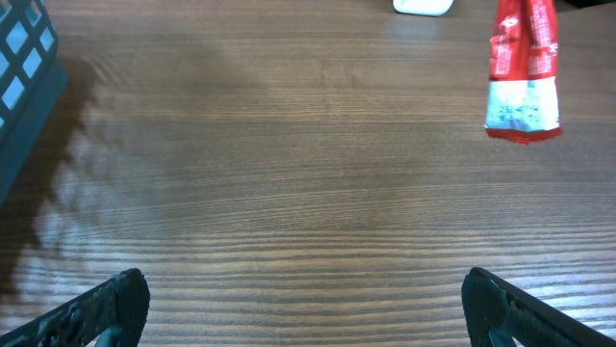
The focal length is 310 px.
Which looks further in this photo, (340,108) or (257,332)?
(340,108)

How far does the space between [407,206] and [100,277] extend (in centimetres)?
24.2

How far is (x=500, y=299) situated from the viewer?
77mm

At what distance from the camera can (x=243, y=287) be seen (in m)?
0.22

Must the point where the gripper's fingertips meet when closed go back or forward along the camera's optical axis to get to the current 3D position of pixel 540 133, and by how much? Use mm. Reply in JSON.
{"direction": "forward", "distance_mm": 51}

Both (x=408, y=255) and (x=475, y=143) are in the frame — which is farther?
(x=475, y=143)

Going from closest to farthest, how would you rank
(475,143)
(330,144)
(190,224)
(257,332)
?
(257,332) < (190,224) < (330,144) < (475,143)

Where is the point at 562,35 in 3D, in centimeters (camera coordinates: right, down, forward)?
(38.7, -21.2, 47.1)

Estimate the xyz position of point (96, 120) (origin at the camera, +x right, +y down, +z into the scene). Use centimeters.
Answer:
(-20.1, -5.1, 29.3)

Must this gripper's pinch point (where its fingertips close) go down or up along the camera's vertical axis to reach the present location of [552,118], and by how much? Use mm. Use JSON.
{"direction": "up", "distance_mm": 59}

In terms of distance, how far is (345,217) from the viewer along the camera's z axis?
0.26m

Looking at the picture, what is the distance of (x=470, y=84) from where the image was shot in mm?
381

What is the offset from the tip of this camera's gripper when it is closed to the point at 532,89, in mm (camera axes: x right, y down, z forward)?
(104, -73, 47)

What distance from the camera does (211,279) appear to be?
222 millimetres

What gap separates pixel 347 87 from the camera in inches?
13.94

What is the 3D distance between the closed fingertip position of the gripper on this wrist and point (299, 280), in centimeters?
14.0

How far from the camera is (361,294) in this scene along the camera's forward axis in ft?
0.74

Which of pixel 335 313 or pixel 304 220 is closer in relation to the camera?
pixel 335 313

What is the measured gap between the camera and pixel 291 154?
29.2 centimetres

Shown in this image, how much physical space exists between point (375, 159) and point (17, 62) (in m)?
0.30

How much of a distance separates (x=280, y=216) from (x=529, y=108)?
18.0 centimetres

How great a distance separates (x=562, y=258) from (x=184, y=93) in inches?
15.00

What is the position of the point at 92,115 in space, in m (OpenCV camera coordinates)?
(-0.207, -0.056, 0.297)

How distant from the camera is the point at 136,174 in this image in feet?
0.87

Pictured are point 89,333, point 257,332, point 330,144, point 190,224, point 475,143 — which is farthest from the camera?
point 475,143

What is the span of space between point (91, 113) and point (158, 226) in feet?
0.48

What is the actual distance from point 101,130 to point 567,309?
41.8 cm
